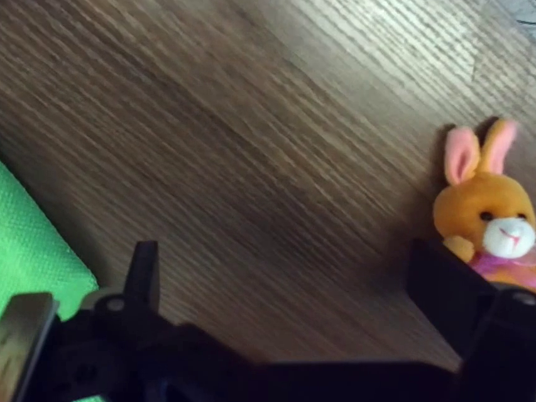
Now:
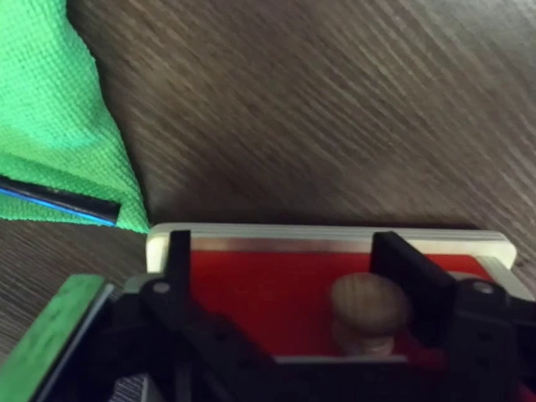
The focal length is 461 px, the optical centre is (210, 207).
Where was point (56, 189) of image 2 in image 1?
out of view
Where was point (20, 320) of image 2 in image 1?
out of view
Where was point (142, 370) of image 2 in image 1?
on the gripper
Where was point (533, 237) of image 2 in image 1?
out of view
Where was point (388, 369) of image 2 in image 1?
on the gripper
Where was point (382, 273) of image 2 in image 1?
on the gripper
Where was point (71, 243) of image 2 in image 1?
out of view
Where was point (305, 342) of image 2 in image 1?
out of view
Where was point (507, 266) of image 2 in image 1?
out of view
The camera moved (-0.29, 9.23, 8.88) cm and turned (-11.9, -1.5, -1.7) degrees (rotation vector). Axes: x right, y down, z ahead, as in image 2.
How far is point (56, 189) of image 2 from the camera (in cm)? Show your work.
Same point in image 1: out of view, so can't triangulate
Depth by eye ≈ 17.7 cm
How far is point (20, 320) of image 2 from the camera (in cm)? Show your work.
Same point in image 1: out of view, so can't triangulate
Depth by eye ≈ 22.6 cm
